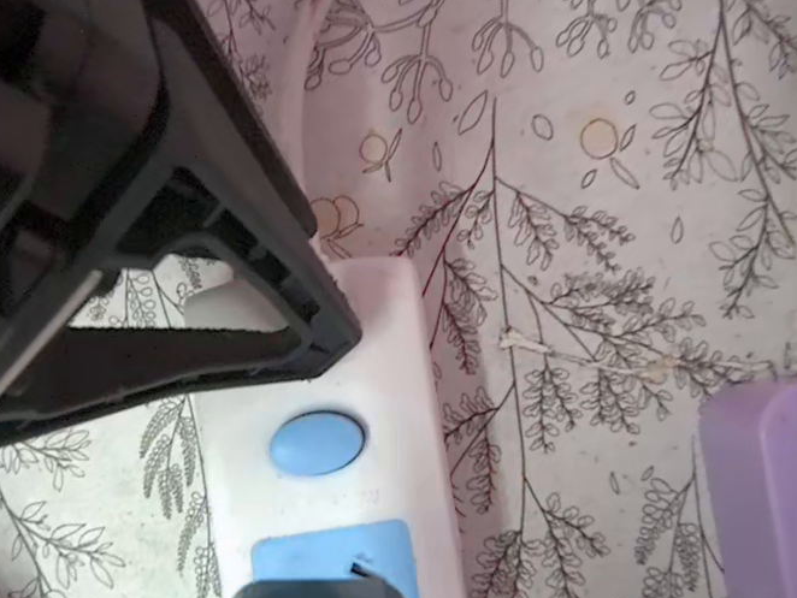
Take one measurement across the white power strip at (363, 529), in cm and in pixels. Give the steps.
Actual size ≈ 5.0 cm
Opposite edges: (218, 551), (453, 516)
Size in pixels = √((453 - 218)² + (551 - 516)²) = 238 px
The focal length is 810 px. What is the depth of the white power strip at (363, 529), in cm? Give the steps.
Distance from the camera = focal length × actual size / size in pixels = 810 × 5.0 / 238 = 17.0 cm
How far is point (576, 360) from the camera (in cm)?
19.5
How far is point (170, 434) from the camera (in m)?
0.203
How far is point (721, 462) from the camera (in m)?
0.182
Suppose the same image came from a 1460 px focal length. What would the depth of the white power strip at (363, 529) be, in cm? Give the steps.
Distance from the camera = focal length × actual size / size in pixels = 1460 × 5.0 / 238 = 30.7 cm
